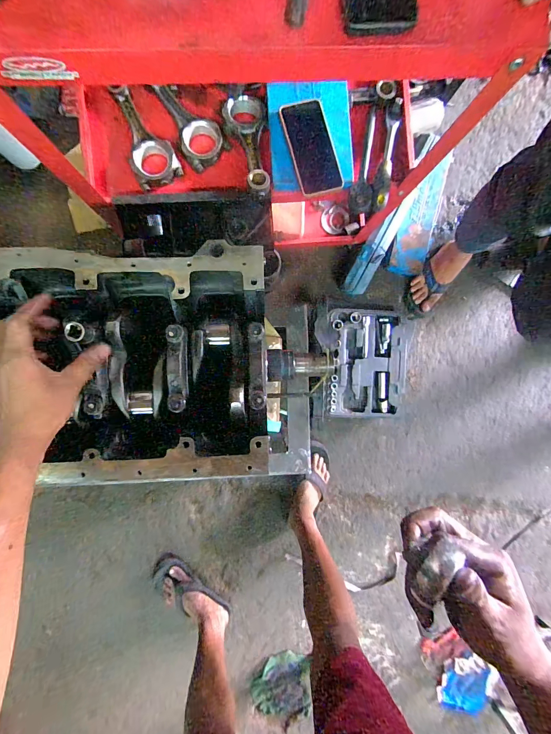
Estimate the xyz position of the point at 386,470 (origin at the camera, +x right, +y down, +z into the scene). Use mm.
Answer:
(367, 341, 1101)

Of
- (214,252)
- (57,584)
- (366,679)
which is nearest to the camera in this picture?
(214,252)

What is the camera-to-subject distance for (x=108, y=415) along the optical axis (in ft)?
1.37

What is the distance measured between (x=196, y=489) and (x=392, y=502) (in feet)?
2.11

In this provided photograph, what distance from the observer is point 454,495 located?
1.14 metres

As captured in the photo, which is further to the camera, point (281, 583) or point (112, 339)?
point (281, 583)

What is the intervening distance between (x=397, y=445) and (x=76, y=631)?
1.18m

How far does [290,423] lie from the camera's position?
0.75 meters

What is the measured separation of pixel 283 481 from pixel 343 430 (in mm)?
253

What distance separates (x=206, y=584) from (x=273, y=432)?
69.4 cm

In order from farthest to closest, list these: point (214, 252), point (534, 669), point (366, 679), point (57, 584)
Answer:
point (57, 584) → point (366, 679) → point (214, 252) → point (534, 669)

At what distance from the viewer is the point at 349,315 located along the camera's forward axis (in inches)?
40.12

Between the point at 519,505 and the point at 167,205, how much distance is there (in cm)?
143.2

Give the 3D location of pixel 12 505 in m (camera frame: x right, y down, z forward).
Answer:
(-0.234, 0.123, 0.296)

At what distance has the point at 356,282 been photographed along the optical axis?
1.00 m

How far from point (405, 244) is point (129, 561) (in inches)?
52.29

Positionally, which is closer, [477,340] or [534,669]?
[534,669]

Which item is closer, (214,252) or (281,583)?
(214,252)

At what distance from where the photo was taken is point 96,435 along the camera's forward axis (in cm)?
41.0

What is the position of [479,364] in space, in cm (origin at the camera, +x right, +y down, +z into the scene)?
(69.1, -0.7, 112.9)

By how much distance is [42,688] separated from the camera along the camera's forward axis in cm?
102.3

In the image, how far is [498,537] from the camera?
114.2 centimetres

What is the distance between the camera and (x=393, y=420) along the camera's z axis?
1.09 meters
